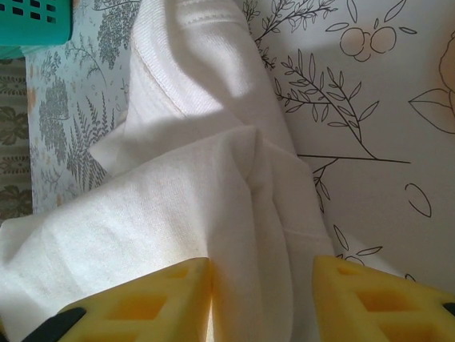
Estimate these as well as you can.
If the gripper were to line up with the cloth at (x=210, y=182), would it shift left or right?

Left

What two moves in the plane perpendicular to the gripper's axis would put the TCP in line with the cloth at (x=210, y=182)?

Left: 1.6 cm and up: 2.2 cm

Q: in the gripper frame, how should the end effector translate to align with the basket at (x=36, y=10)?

Left: 20.3 cm and up: 7.0 cm

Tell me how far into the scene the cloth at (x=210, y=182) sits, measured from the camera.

About 9.8 cm

